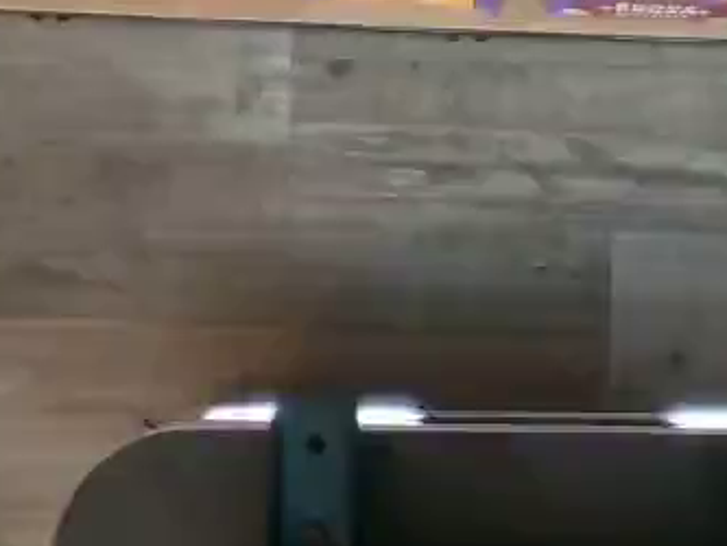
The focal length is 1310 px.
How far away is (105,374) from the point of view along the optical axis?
3.388 ft

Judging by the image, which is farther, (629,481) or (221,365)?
(221,365)

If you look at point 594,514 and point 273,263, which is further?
point 273,263

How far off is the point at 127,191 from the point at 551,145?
12.85 inches

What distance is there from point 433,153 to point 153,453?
1.295 feet

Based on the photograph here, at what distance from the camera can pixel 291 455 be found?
65.0 centimetres

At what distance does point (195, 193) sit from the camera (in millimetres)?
1018

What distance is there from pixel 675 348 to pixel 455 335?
16.8cm

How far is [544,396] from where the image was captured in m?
0.998

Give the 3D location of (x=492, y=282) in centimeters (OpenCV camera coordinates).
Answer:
(9.8, 0.8, 99.9)

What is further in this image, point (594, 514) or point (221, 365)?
point (221, 365)

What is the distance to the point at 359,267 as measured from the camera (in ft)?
3.310

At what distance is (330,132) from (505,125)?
0.438 feet

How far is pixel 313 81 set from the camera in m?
1.003

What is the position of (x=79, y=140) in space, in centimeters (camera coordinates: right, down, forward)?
(-21.6, -10.1, 102.6)

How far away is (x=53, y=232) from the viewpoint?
1032mm

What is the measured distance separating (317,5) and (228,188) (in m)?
0.167

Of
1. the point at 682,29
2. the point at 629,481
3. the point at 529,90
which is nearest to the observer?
the point at 629,481

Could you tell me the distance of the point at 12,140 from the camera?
1.032m

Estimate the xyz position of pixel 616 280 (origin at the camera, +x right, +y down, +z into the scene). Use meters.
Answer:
(0.192, 0.006, 0.989)

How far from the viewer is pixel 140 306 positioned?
3.372 ft

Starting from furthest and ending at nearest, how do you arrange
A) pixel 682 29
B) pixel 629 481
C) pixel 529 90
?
1. pixel 529 90
2. pixel 682 29
3. pixel 629 481

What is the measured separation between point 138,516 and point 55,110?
0.438m
